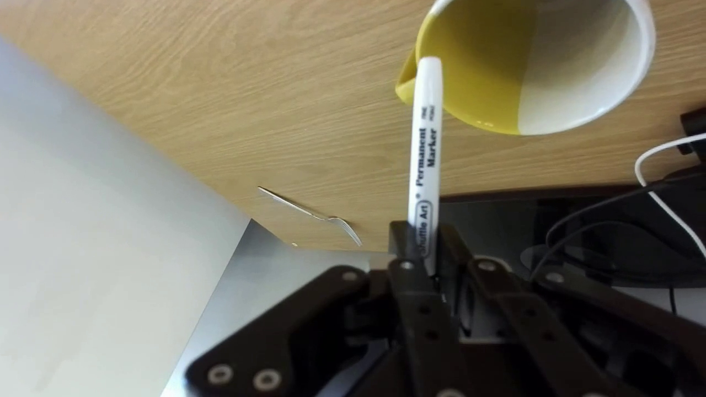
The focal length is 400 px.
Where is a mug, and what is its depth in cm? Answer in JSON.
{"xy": [547, 58], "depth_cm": 24.7}
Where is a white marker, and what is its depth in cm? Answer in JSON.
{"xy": [427, 111], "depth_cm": 14.8}
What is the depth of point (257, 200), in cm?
74.3
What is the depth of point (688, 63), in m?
0.269
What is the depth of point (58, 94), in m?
0.727
